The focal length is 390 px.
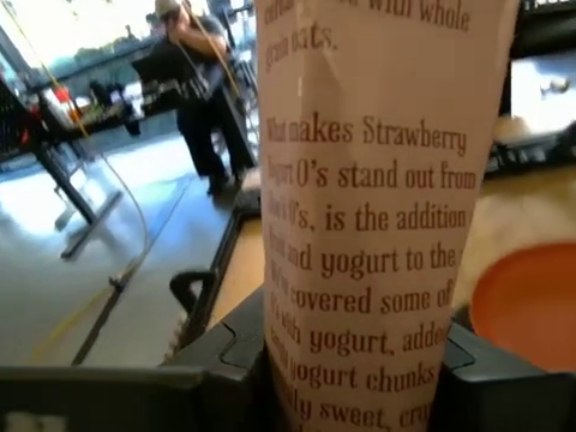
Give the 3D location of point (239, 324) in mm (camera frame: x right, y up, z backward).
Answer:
(-9, -20, -73)

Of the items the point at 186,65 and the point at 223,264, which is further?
the point at 186,65

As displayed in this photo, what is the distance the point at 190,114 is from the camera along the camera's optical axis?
2398mm

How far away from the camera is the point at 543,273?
41.3cm

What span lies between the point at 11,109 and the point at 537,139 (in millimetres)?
2204

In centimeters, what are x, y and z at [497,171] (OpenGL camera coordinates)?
(30.9, 6.6, -57.2)

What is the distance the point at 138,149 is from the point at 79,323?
211.4 cm

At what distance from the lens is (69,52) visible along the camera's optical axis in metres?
3.288

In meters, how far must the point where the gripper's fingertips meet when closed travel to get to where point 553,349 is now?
0.362

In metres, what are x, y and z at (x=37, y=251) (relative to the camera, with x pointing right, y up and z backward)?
(-1.855, -0.262, -2.842)

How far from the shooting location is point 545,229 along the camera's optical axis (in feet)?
1.566

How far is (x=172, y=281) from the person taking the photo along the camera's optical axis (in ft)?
1.909

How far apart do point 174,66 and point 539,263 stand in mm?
2024

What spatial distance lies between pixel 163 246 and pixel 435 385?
94.49 inches

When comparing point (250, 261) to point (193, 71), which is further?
point (193, 71)

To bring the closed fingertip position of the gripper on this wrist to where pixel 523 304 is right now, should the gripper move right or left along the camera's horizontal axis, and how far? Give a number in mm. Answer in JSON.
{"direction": "right", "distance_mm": 236}

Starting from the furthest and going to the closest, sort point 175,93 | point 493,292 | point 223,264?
point 175,93 > point 223,264 > point 493,292

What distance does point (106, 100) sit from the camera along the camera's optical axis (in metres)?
2.112

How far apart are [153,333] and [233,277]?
54.66 inches

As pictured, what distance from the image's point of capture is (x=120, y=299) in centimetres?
206.1

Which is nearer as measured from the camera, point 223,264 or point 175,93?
point 223,264

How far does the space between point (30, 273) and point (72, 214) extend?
2.014ft

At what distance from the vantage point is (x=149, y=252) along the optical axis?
2.330m

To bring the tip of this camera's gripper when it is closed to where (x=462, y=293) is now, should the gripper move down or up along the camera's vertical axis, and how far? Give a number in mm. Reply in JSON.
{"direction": "down", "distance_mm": 69}

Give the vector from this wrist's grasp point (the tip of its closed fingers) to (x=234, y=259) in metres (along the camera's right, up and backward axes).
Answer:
(-0.095, -0.050, -0.514)

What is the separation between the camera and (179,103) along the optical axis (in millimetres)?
1850

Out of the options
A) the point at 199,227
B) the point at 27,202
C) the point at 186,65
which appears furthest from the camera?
the point at 27,202
